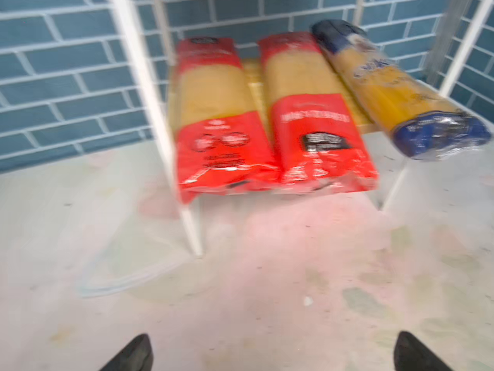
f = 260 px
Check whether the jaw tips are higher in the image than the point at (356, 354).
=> Yes.
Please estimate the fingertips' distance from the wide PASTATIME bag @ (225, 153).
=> 5.7 inches.
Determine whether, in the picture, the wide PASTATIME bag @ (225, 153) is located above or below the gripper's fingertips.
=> Above.
